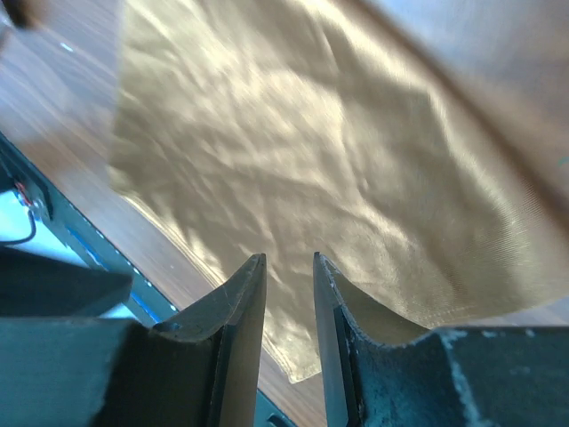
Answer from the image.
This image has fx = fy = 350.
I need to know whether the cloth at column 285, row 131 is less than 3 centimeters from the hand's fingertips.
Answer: no
